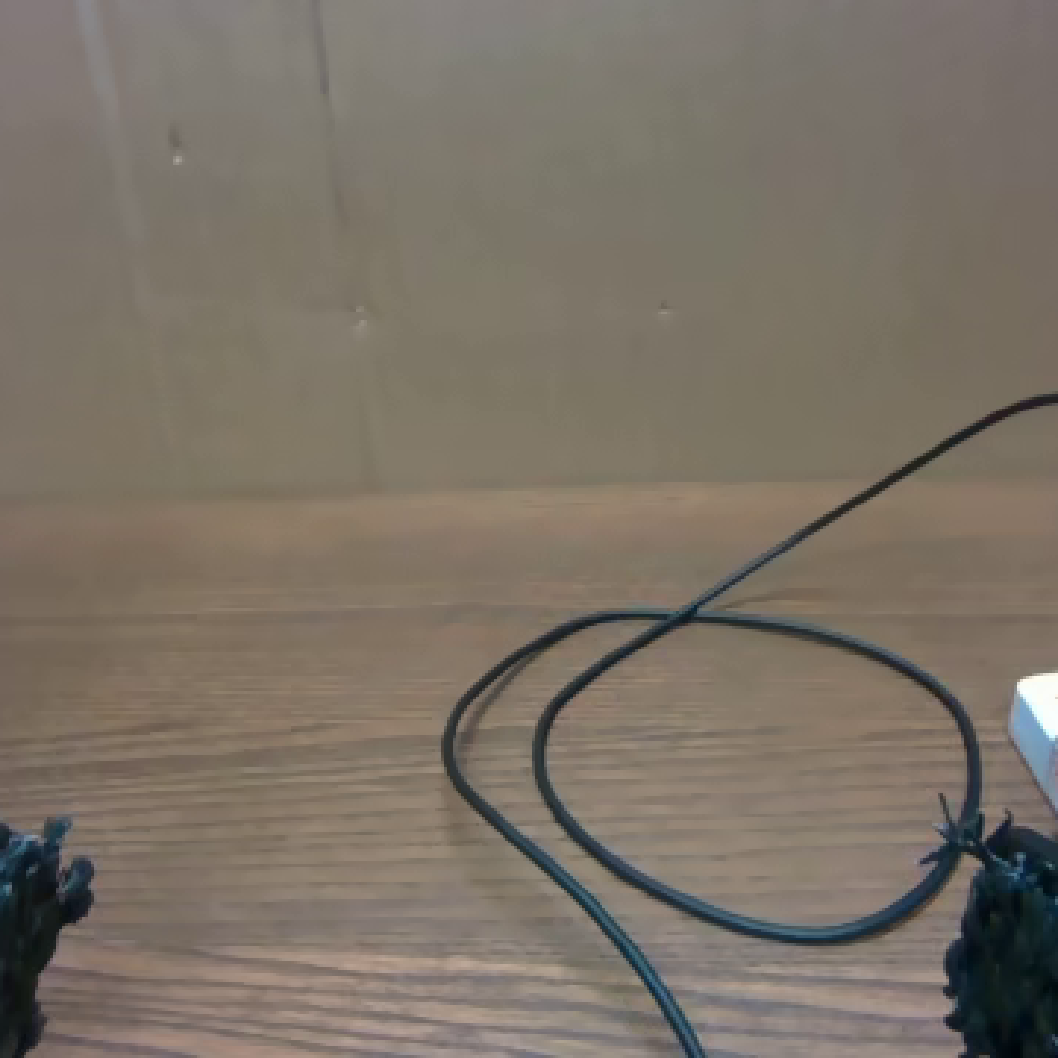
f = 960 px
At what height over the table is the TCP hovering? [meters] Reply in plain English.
The drop is 0.185 metres.
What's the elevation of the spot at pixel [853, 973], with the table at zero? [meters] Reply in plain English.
It's 0.000 metres up.
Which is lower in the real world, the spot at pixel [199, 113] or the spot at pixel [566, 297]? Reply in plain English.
It's the spot at pixel [566, 297].
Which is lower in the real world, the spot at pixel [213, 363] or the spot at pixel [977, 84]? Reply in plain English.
The spot at pixel [213, 363] is lower.
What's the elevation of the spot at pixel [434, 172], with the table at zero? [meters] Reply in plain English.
It's 0.202 metres up.
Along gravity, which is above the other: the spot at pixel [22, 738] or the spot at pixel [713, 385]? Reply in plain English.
The spot at pixel [713, 385] is higher.
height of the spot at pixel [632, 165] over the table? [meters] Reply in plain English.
It's 0.199 metres up.
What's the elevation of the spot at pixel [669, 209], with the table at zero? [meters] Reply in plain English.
Its height is 0.174 metres.
